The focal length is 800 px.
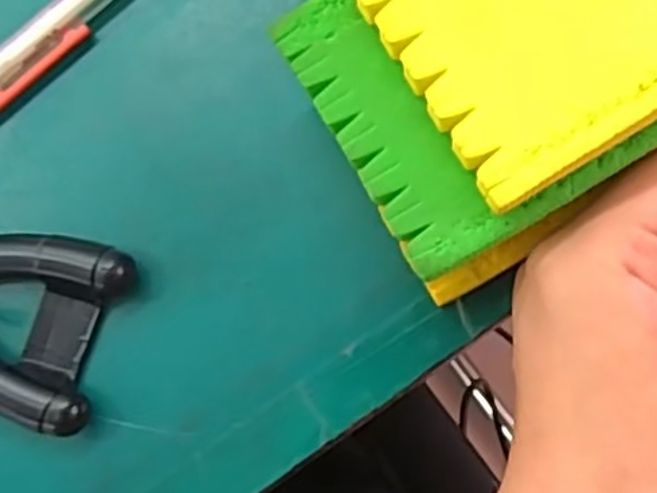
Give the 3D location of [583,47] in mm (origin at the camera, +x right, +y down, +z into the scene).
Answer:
(60, -47, 181)

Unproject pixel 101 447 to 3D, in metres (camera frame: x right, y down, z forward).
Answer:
(-0.065, 0.058, 0.242)

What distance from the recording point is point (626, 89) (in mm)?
178

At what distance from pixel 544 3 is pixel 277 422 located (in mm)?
137

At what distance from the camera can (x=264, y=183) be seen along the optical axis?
0.798 feet

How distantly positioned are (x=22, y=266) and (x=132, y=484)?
0.070 metres

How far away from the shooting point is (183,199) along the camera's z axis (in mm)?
246

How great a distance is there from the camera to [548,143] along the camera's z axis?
180mm

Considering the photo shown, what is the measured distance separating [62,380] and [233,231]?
0.065 meters

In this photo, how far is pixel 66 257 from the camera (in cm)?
23.8

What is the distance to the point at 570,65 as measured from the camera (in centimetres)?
18.1

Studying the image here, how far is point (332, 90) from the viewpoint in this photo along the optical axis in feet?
0.672

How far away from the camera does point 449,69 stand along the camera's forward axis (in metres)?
0.187

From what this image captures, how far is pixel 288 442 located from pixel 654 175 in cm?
12.6

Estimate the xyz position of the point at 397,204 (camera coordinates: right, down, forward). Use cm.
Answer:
(1.8, -1.1, 19.8)

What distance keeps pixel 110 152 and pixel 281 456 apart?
105 millimetres

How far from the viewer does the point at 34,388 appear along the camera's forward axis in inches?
9.37

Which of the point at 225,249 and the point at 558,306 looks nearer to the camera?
the point at 558,306
